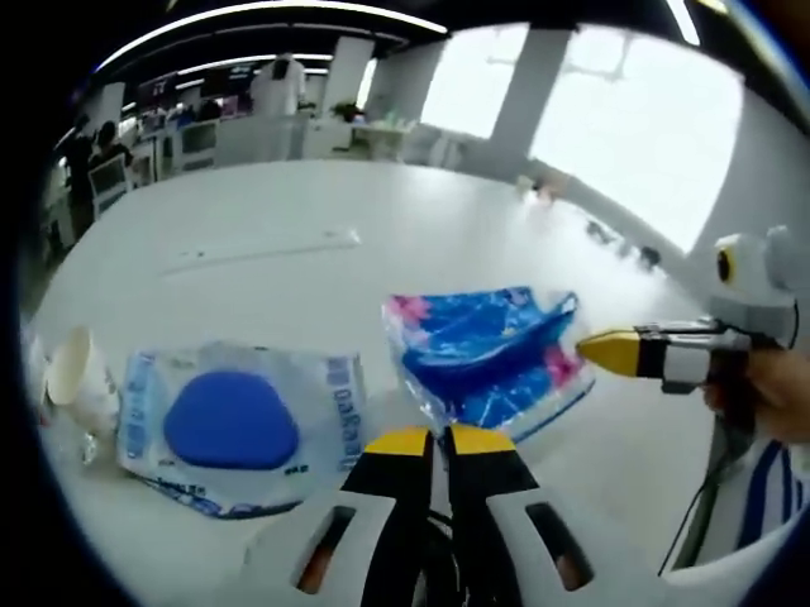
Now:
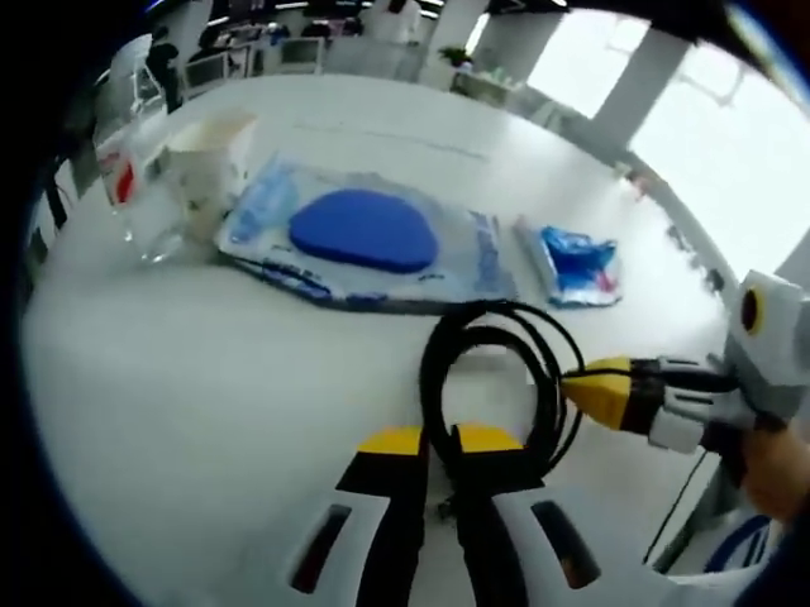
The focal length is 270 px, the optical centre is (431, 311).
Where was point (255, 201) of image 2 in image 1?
[132, 410]
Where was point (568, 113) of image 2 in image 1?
[464, 139]
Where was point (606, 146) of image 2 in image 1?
[508, 159]
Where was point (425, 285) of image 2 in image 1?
[293, 480]
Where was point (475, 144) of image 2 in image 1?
[349, 230]
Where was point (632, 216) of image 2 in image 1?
[545, 237]
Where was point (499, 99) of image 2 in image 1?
[393, 145]
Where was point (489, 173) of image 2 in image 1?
[362, 270]
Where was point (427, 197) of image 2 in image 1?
[279, 357]
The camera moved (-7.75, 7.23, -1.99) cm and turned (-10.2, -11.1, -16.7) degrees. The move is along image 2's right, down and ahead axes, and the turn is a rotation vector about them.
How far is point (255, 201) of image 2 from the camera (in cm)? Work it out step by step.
Same point in image 1: (132, 410)
Lens distortion: too large to triangulate
Depth ≈ 15.7 cm
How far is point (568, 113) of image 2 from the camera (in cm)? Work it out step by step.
Same point in image 1: (464, 139)
Lens distortion: too large to triangulate
Depth ≈ 185.8 cm
